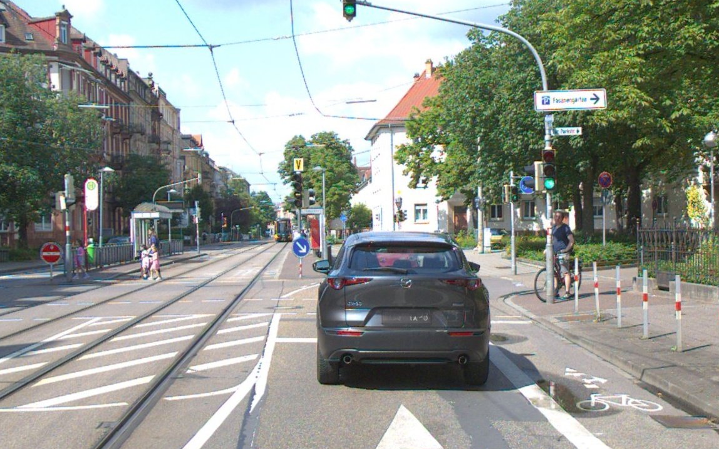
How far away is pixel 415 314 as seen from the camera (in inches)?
384

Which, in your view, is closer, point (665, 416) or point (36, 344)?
point (665, 416)

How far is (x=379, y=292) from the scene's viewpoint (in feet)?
31.7

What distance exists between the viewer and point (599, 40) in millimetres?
31035

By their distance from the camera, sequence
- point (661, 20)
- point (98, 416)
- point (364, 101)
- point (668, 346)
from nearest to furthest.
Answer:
point (98, 416)
point (668, 346)
point (661, 20)
point (364, 101)

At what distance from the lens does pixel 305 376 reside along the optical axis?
11.0 m

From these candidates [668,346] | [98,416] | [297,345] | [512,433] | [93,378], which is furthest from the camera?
[297,345]

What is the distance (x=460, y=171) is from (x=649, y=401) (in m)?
61.6

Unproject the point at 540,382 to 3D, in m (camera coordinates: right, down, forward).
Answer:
(1.90, 1.58, 10.52)

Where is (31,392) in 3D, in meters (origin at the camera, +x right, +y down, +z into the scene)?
(-3.15, 1.55, 9.87)

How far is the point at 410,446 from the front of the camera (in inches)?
291

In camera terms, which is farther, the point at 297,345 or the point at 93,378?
the point at 297,345

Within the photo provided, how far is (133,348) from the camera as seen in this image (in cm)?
1347

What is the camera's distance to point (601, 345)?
1331 cm

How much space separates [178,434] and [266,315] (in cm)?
1055

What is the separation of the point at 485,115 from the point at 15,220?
38.6 meters

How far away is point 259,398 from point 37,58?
2496 inches

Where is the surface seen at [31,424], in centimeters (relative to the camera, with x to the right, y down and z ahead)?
(-265, 154, 826)

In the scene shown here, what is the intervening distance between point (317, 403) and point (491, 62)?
33741 mm

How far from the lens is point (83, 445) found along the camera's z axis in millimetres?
7332

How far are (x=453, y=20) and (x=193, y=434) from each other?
47.9 ft

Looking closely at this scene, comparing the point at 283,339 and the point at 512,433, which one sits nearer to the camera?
the point at 512,433

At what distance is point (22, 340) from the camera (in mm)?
15004
